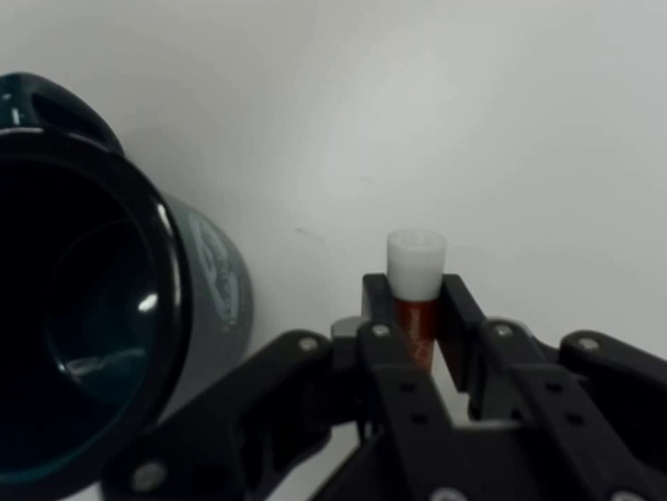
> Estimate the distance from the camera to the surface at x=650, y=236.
The surface at x=650, y=236 has a depth from the camera of 21 cm.
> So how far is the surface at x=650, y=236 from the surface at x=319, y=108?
The distance from the surface at x=650, y=236 to the surface at x=319, y=108 is 15 cm.
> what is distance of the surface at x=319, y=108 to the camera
The surface at x=319, y=108 appears at a camera distance of 23 cm.
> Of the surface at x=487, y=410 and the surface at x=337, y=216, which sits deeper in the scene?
Comparing the surface at x=337, y=216 and the surface at x=487, y=410, the more distant object is the surface at x=337, y=216.
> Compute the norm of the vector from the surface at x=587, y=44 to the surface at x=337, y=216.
The real-world distance between the surface at x=587, y=44 and the surface at x=337, y=216 is approximately 13 cm.
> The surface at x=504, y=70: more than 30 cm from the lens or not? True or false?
false
